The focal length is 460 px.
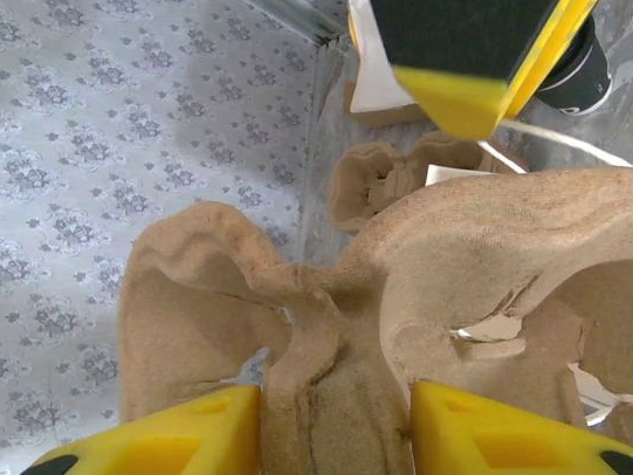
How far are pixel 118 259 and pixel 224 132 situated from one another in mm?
271

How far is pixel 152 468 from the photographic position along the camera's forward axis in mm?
72

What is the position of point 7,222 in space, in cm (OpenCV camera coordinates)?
(-37.5, -1.8, 56.1)

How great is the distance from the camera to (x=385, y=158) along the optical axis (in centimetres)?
52.8

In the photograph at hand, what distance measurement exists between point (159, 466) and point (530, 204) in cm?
8.6

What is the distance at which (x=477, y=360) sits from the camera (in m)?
0.13

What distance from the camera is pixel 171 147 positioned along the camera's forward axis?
708 millimetres

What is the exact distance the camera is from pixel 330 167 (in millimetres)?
802

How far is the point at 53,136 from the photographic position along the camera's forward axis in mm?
602

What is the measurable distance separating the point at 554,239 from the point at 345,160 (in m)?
0.48

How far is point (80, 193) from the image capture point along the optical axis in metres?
0.62

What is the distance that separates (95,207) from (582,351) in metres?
0.63

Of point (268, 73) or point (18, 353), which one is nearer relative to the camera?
point (18, 353)

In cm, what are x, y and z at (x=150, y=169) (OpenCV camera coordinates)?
(-24.6, -10.1, 68.4)

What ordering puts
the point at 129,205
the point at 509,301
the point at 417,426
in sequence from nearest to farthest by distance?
the point at 417,426 → the point at 509,301 → the point at 129,205

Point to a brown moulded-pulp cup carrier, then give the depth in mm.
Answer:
[509,259], 99 mm

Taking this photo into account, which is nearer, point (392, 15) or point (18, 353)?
point (392, 15)

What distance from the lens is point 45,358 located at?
57.4 centimetres
